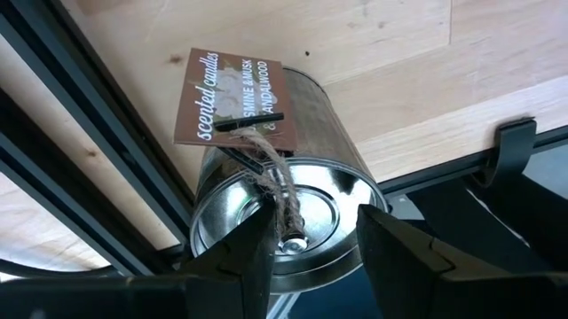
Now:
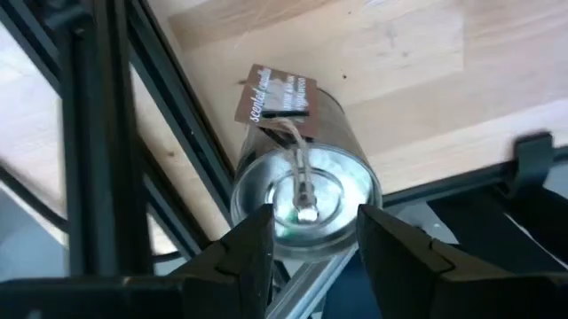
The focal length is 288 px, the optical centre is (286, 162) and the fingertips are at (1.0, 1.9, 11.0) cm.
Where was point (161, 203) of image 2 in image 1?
[81, 213]
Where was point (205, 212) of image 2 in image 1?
[143, 220]
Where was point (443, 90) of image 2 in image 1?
[425, 71]
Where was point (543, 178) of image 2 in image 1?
[523, 166]
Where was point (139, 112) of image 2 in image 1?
[32, 104]
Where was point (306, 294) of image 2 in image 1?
[271, 312]
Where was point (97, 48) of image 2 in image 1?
out of view
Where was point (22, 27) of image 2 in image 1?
out of view
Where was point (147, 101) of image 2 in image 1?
[40, 87]
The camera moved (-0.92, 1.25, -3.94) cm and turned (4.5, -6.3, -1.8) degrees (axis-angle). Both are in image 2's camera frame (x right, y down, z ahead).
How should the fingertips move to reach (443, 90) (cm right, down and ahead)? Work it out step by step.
In image 1: (425, 71)
Lens distortion: small
Without the rotation = (425, 71) rotated by (-4.5, 6.3, 1.8) degrees = (465, 96)
Parallax in x = 465 − 443 = 22 px
Pixels from centre = 465 − 286 = 179 px
Depth = (focal length × move right − pixels from centre × move ahead) ÷ parallax = (288 × (-0.92) − 179 × (-3.94)) ÷ 22 = (-264.96 − (-705.26)) ÷ 22 = 440.3 ÷ 22 = 20.0 cm
Right of the camera = (x − centre x) × depth ÷ focal length = (443 − 286) × 20.0 ÷ 288 = 10.9 cm
Down from the camera = (y − centre y) × depth ÷ focal length = (90 − 162) × 20.0 ÷ 288 = -5.0 cm
Offset = (right, down, depth) − fingertips = (10.9, -5.0, 20.0) − (1.0, 1.9, 11.0) = (9.9, -6.9, 9.0) cm
Would the fingertips close on that exact spot? no
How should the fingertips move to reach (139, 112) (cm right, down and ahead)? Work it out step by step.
In image 1: (32, 104)
Lens distortion: small
Without the rotation = (32, 104) rotated by (-4.5, 6.3, 1.8) degrees = (88, 124)
Parallax in x = 88 − 139 = -51 px
Pixels from centre = 88 − 286 = -198 px
Depth = (focal length × move right − pixels from centre × move ahead) ÷ parallax = (288 × (-0.92) − (-198) × (-3.94)) ÷ (-51) = (-264.96 − 780.12) ÷ (-51) = -1045.08 ÷ (-51) = 20.5 cm
Right of the camera = (x − centre x) × depth ÷ focal length = (139 − 286) × 20.5 ÷ 288 = -10.5 cm
Down from the camera = (y − centre y) × depth ÷ focal length = (112 − 162) × 20.5 ÷ 288 = -3.6 cm
Offset = (right, down, depth) − fingertips = (-10.5, -3.6, 20.5) − (1.0, 1.9, 11.0) = (-11.5, -5.5, 9.5) cm
Would the fingertips close on that exact spot? no
